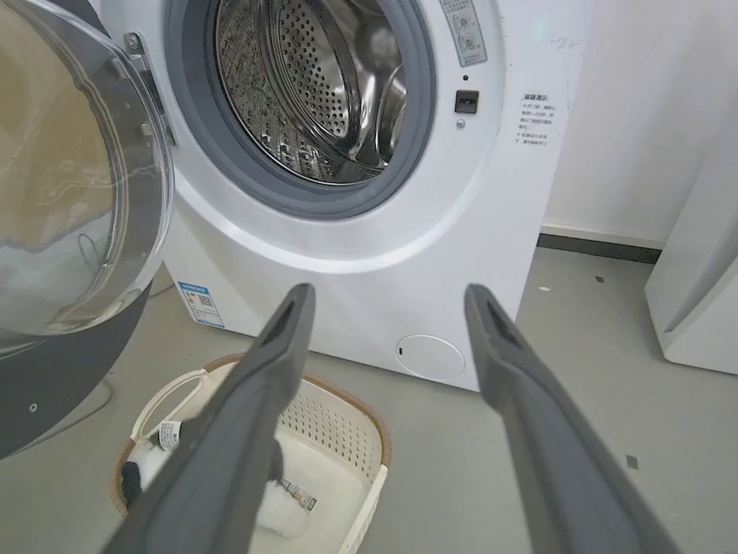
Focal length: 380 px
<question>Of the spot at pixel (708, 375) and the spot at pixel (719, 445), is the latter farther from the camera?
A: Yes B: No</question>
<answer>B</answer>
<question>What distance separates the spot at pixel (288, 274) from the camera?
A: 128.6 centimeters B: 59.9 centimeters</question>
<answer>B</answer>
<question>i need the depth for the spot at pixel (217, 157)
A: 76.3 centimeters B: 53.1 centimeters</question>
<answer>B</answer>
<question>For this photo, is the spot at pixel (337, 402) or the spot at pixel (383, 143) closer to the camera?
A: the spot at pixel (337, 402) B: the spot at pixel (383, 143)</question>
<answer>A</answer>
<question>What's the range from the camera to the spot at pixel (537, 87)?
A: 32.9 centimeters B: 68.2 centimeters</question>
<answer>A</answer>
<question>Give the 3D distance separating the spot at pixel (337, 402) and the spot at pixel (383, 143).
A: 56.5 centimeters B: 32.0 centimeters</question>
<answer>A</answer>
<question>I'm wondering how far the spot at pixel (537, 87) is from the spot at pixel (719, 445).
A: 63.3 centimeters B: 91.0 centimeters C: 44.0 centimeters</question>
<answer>A</answer>
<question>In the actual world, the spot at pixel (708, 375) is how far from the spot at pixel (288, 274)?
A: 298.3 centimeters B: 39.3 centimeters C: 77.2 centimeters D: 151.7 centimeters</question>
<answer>C</answer>
